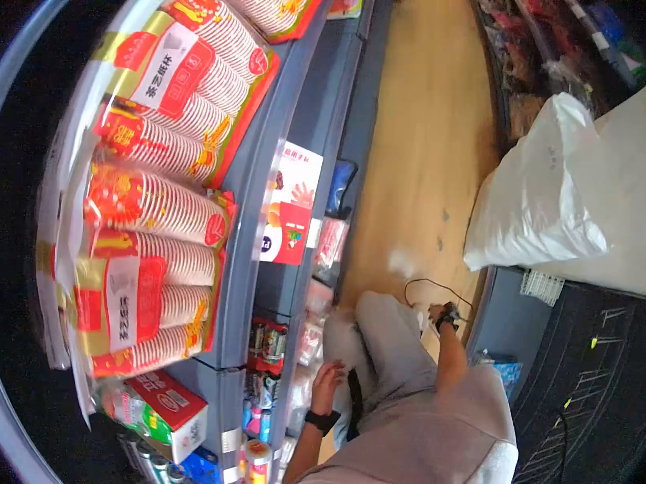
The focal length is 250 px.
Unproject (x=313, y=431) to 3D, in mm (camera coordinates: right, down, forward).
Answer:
(-18, 376, 385)

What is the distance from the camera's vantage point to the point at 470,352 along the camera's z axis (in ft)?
2.758

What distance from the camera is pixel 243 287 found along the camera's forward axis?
309mm

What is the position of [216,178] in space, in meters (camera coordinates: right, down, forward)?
(-0.133, -0.080, 0.284)

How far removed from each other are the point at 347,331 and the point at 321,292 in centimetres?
26.1

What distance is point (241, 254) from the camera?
0.987ft

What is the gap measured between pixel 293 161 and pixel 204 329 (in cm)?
39.3

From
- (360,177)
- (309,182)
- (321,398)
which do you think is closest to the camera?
(321,398)

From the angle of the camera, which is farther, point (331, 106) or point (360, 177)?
point (360, 177)

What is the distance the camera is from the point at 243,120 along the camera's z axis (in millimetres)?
276

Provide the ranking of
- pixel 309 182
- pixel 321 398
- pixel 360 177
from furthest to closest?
1. pixel 360 177
2. pixel 309 182
3. pixel 321 398

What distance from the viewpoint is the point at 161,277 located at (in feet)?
0.619

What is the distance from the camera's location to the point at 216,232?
0.249 m

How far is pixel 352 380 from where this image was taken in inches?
22.14

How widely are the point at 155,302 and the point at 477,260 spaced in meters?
1.070

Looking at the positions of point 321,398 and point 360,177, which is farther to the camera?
point 360,177

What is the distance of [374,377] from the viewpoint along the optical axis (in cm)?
54.7

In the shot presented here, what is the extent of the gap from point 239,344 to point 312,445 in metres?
0.284

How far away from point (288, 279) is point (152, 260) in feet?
1.438

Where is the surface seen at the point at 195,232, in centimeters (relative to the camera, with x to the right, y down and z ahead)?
(-12.5, -1.1, 22.1)

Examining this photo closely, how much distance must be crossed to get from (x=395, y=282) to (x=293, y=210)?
678mm

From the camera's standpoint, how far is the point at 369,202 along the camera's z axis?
108.4 cm
